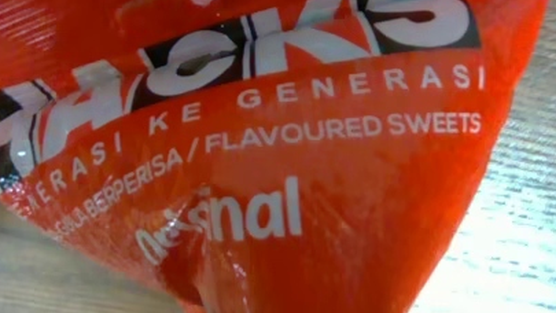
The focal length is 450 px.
Q: Along the viewing direction, how far away is pixel 6,256?
[1] 0.130 metres
[2] 0.531 metres
[3] 1.075 metres
[4] 0.262 metres
A: 1
Q: Taking depth into account, what's the distance between pixel 231,308 and pixel 358,63?
[1] 0.102 metres
[2] 0.049 metres
[3] 0.071 metres
[4] 0.034 metres
A: 2
Q: Pixel 214,276 is how far from the camera?
[1] 0.077 metres
[2] 0.138 metres
A: 1
Q: Say the depth of pixel 63,148.
[1] 0.068 metres
[2] 0.101 metres
A: 2
